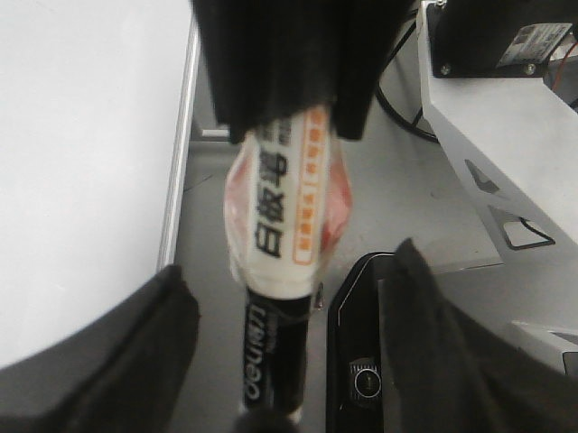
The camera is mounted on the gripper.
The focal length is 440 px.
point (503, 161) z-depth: 0.387 m
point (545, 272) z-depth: 0.470 m
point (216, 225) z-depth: 1.130 m
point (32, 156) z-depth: 0.330 m
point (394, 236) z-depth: 1.115 m
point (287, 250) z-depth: 0.090 m
